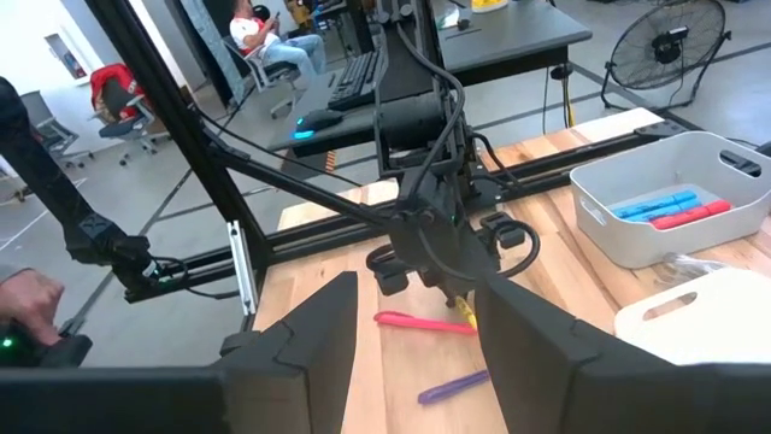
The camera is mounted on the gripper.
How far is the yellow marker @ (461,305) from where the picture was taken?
49.7 cm

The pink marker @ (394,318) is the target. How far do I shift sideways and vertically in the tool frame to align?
Right 0.5 cm / down 24.7 cm

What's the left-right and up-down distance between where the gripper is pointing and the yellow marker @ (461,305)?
Right 9.1 cm / down 22.2 cm

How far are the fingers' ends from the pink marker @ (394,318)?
41.9 cm

